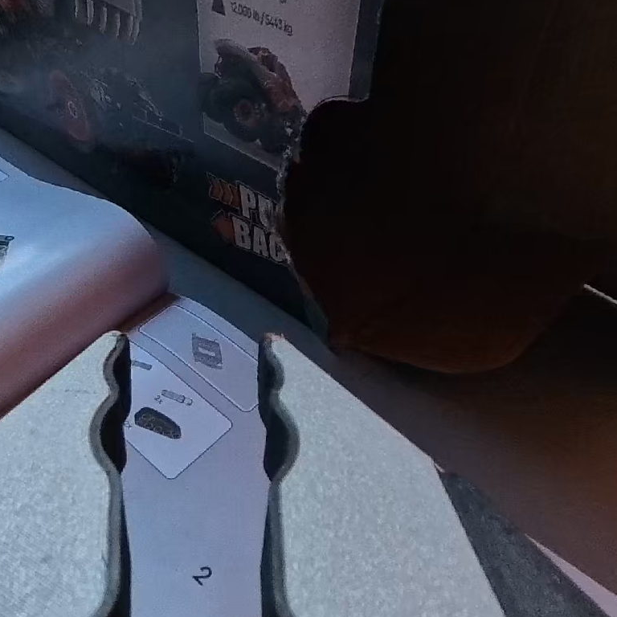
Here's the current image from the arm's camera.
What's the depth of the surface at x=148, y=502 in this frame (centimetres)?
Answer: 18.2
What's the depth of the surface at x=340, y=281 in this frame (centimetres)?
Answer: 25.3
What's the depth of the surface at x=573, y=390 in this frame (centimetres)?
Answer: 22.8
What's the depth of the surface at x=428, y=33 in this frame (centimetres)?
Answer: 24.1
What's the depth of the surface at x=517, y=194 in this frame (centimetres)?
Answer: 26.4
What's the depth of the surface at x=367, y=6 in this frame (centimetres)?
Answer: 16.0
